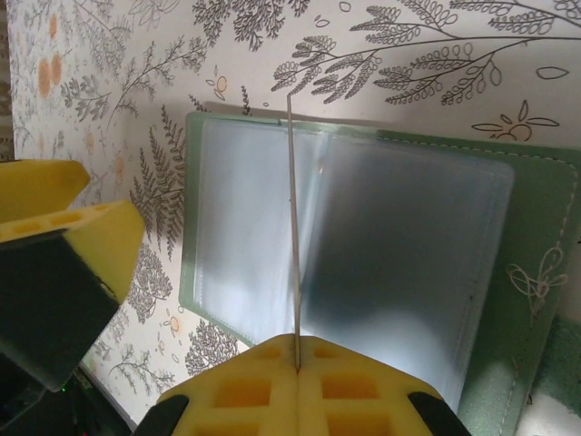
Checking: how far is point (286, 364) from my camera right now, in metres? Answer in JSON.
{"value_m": 0.07}
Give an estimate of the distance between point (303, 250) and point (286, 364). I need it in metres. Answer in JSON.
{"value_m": 0.07}
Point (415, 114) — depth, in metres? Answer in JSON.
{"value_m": 0.11}
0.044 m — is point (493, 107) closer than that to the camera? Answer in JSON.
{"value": false}
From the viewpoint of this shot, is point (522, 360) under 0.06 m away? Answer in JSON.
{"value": false}
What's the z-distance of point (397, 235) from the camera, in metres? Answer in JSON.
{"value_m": 0.12}
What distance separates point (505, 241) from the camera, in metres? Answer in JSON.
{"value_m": 0.10}
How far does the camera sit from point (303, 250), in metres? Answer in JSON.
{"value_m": 0.14}
